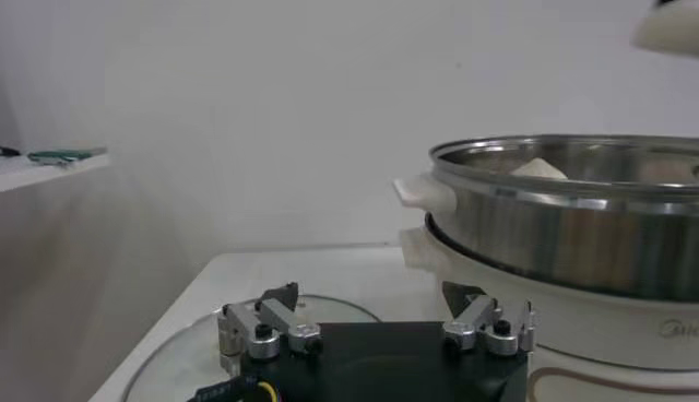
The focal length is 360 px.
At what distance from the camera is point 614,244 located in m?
0.218

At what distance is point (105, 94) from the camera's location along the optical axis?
632 mm

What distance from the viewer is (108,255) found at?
71.4 centimetres

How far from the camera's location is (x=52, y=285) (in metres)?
0.732

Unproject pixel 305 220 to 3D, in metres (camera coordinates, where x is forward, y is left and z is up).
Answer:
(0.691, 0.092, -0.030)

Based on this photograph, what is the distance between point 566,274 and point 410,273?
359mm

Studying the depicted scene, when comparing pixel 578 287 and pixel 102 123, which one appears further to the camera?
pixel 102 123

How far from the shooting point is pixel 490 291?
0.282 metres

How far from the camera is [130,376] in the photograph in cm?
38.3

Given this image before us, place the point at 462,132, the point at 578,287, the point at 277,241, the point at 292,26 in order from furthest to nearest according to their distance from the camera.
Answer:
1. the point at 277,241
2. the point at 462,132
3. the point at 292,26
4. the point at 578,287

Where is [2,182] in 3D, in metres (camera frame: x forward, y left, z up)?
(0.387, 0.381, 0.023)

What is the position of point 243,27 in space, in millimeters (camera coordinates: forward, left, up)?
(600, 185, 297)

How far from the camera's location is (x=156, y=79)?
0.624m

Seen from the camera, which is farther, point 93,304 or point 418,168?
point 93,304

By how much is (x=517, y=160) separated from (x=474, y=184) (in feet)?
0.686

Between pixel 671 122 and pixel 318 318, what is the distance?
0.704m

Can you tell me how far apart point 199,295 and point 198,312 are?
0.051 meters

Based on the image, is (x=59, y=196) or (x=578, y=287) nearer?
(x=578, y=287)

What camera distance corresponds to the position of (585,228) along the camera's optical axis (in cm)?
22.3

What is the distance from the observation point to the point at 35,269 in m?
0.722

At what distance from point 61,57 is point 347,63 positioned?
1.634ft

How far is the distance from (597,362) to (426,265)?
5.54 inches

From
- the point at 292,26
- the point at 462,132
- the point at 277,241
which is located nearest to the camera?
the point at 292,26
